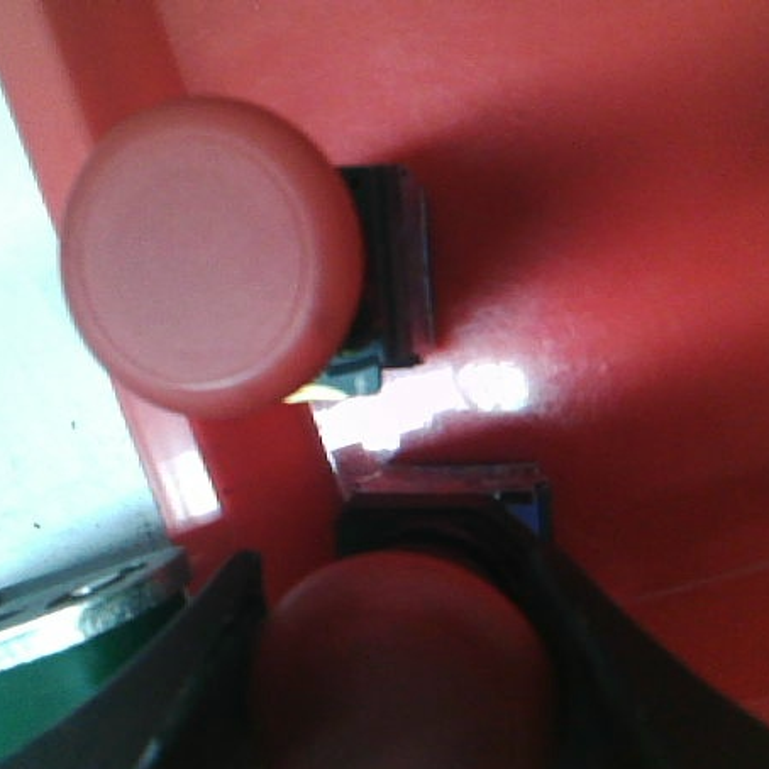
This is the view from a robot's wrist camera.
How far is the red tray at (668, 253) from my fingertips? -> It measures 8.6 centimeters.
How far is the red button at (407, 695) from my fingertips? -> It measures 2.9 centimeters.
